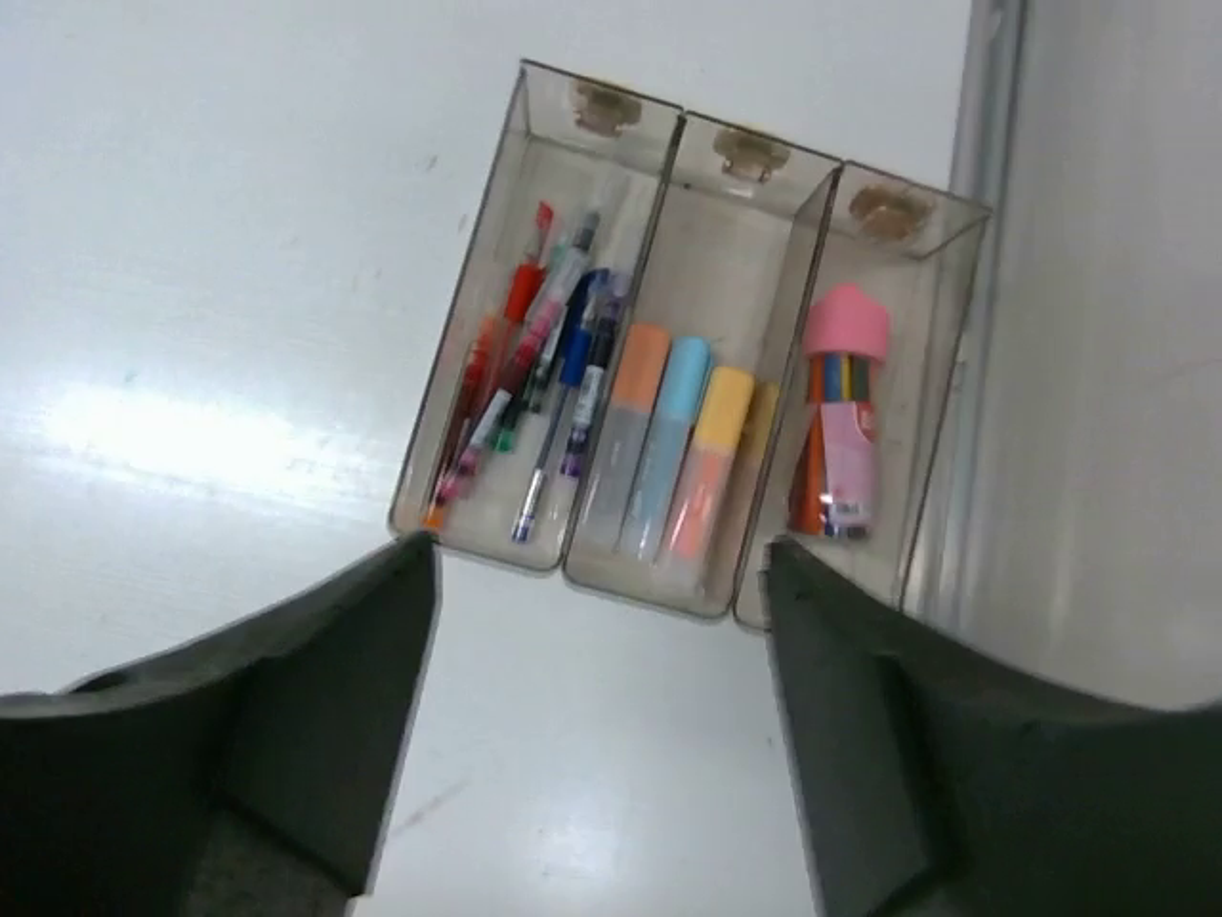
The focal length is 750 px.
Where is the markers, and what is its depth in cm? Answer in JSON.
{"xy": [669, 449], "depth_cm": 38.4}
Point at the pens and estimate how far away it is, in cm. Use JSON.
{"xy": [569, 358], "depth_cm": 38.8}
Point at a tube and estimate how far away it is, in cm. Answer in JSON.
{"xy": [841, 409], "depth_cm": 36.8}
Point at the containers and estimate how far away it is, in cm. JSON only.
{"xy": [724, 251], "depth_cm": 41.3}
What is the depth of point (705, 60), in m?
0.422
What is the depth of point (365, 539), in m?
0.378
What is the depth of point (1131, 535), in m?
0.318
